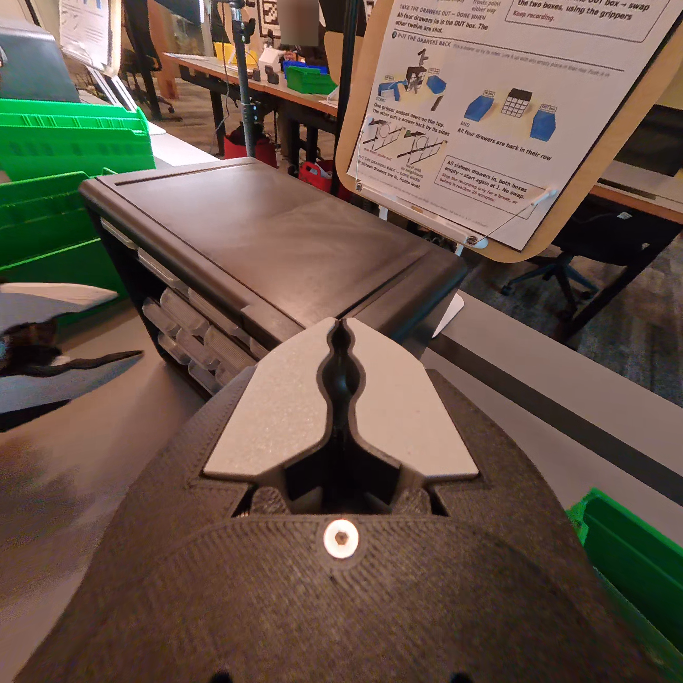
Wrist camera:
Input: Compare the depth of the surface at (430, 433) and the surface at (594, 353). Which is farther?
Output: The surface at (594, 353).
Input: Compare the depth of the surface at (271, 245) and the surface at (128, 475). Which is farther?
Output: The surface at (128, 475).
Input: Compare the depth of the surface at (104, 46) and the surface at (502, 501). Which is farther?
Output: The surface at (104, 46).
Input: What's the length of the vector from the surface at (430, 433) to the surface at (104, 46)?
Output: 1.204 m.
